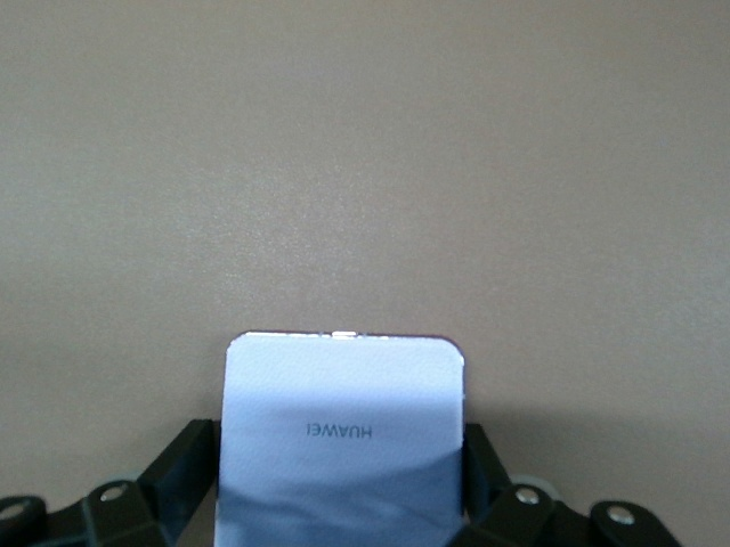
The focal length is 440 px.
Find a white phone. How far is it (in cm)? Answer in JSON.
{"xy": [343, 422], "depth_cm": 13.7}
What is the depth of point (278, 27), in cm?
17.7
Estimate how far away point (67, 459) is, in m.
0.15
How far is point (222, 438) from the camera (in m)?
0.14
